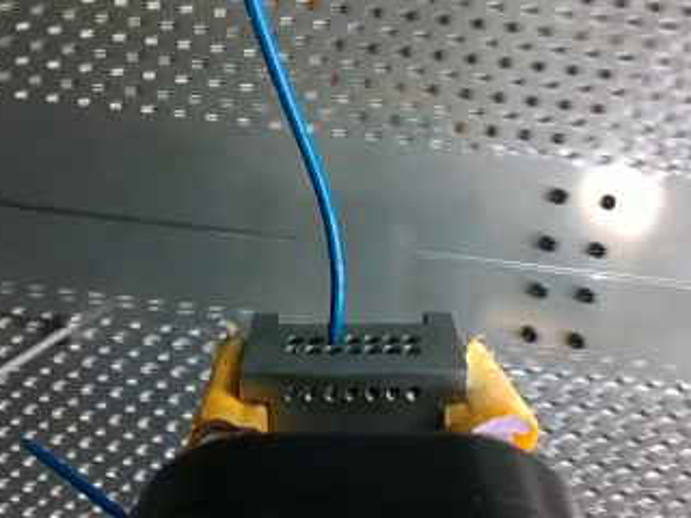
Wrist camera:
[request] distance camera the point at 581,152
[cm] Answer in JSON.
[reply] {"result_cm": 39.9}
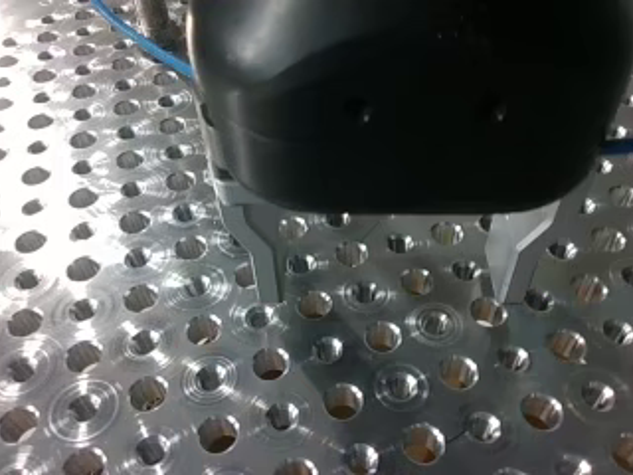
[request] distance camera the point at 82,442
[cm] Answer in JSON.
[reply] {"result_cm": 13.3}
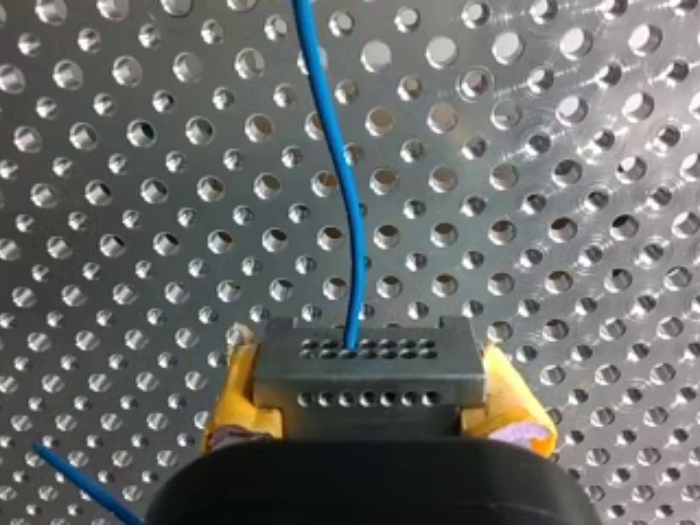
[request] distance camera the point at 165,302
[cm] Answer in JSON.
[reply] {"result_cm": 25.1}
